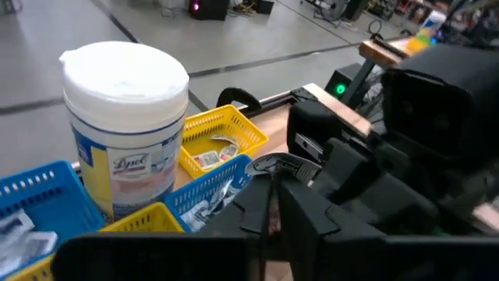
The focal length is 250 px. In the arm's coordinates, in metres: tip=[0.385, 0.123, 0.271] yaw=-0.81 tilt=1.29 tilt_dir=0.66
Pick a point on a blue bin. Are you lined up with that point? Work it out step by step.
Blue bin: at (196, 191)
Spot straight below the gripper: (274, 186)
Error right in the picture ≈ -0.021 m
Error up in the picture ≈ 0.169 m
Picture right, in the arm's axes = (cos(yaw), sin(yaw)) = (cos(-0.81), sin(-0.81)) = (0.689, -0.724)
Picture up, in the arm's axes = (-sin(yaw), cos(yaw)) = (0.724, 0.689)
Move = error right × picture right + error up × picture up = -0.021 × (0.689, -0.724) + 0.169 × (0.724, 0.689) = (0.108, 0.132) m
Target = tip + move = (0.385, 0.123) + (0.108, 0.132) = (0.493, 0.255) m
Distance to move = √(0.108² + 0.132²) = 0.171 m
Lined up (within 0.02 m)? 0.171 ≥ 0.02, so no
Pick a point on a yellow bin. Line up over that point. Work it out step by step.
Yellow bin: at (153, 219)
Spot straight below the gripper: (274, 186)
Error right in the picture ≈ -0.066 m
Error up in the picture ≈ 0.118 m, after correcting for the viewing angle (in raw pixels, the point is below the landing spot)
Picture right, in the arm's axes = (cos(yaw), sin(yaw)) = (cos(-0.81), sin(-0.81)) = (0.689, -0.724)
Picture up, in the arm's axes = (-sin(yaw), cos(yaw)) = (0.724, 0.689)
Move = error right × picture right + error up × picture up = -0.066 × (0.689, -0.724) + 0.118 × (0.724, 0.689) = (0.040, 0.129) m
Target = tip + move = (0.385, 0.123) + (0.040, 0.129) = (0.425, 0.252) m
Distance to move = √(0.040² + 0.129²) = 0.135 m
Lined up to begin with (within 0.02 m)? 0.135 ≥ 0.02, so no
